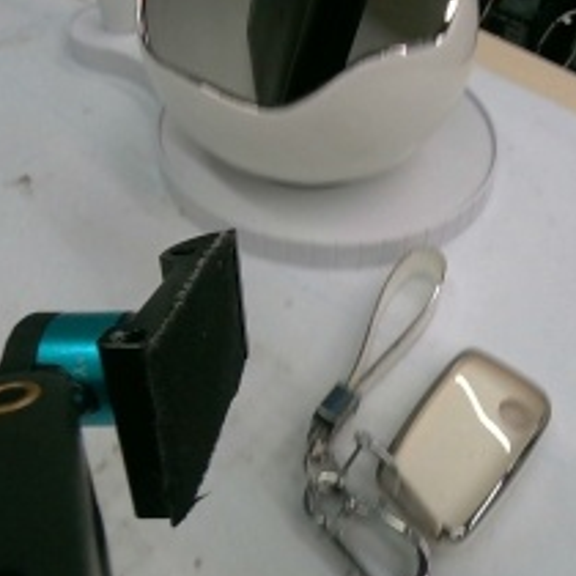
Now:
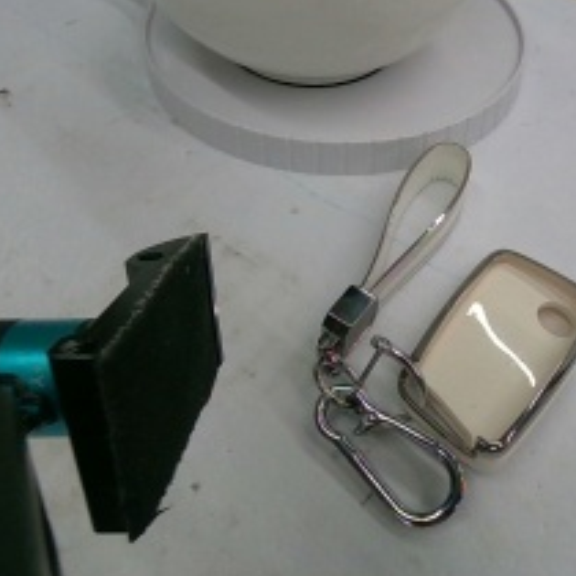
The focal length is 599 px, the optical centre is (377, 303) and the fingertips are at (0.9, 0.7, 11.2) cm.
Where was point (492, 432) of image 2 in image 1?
[456, 518]
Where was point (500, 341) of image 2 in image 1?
[466, 434]
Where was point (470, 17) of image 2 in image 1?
[452, 126]
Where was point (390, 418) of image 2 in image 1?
[368, 505]
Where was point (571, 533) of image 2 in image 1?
out of view
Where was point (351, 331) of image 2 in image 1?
[336, 425]
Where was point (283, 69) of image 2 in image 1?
[284, 175]
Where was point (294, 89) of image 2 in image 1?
[292, 190]
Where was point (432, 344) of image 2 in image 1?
[406, 437]
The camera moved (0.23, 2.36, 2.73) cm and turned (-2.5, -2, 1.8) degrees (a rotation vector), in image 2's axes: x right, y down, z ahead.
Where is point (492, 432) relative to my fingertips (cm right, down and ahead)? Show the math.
Match in image 1: (456, 518)
Lens distortion: small
Corrected for the turn = (456, 518) rotated by (2.5, 2, -1.8) degrees = (482, 487)
Disparity in y = 487 - 432 = 55 px
Pixels from centre = 487 - 303 = 184 px
Depth = (focal length * move down - pixels from centre * move ahead) / disparity = (599 * 2.36 - 184 * 2.73) / 55 = (1413.64 - 502.32) / 55 = 911.32 / 55 = 16.6 cm
Right of the camera = (x - centre x) * depth / focal length = (492 - 377) * 16.6 / 599 = 3.2 cm
Down from the camera = (y - centre y) * depth / focal length = (432 - 303) * 16.6 / 599 = 3.6 cm
From the fingertips = (right, down, depth) - fingertips = (3.2, 3.6, 16.6) - (0.9, 0.7, 11.2) = (2.3, 2.9, 5.4) cm
Would the fingertips close on that exact spot? no
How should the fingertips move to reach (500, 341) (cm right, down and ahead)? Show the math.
Match in image 1: (466, 434)
Lens distortion: small
Corrected for the turn = (466, 434) rotated by (2.5, 2, -1.8) degrees = (490, 404)
Disparity in y = 404 - 341 = 63 px
Pixels from centre = 404 - 303 = 101 px
Depth = (focal length * move down - pixels from centre * move ahead) / disparity = (599 * 2.36 - 101 * 2.73) / 63 = (1413.64 - 275.73) / 63 = 1137.91 / 63 = 18.1 cm
Right of the camera = (x - centre x) * depth / focal length = (500 - 377) * 18.1 / 599 = 3.7 cm
Down from the camera = (y - centre y) * depth / focal length = (341 - 303) * 18.1 / 599 = 1.1 cm
From the fingertips = (right, down, depth) - fingertips = (3.7, 1.1, 18.1) - (0.9, 0.7, 11.2) = (2.8, 0.4, 6.9) cm
Would the fingertips close on that exact spot? no
